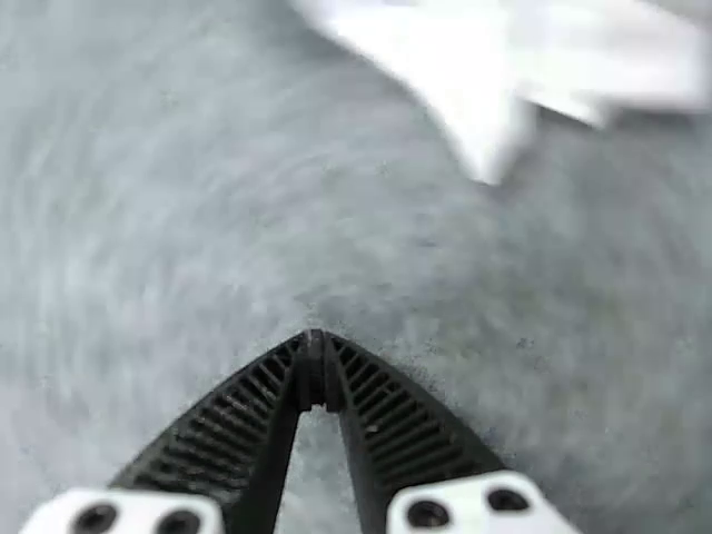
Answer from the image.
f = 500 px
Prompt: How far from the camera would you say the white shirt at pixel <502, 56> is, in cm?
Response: 12.9

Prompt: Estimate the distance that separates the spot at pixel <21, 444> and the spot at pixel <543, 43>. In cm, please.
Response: 16.4

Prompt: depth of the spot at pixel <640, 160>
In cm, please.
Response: 12.9

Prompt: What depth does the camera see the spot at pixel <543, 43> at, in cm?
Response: 13.0

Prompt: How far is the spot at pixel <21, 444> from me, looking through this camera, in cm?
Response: 12.3

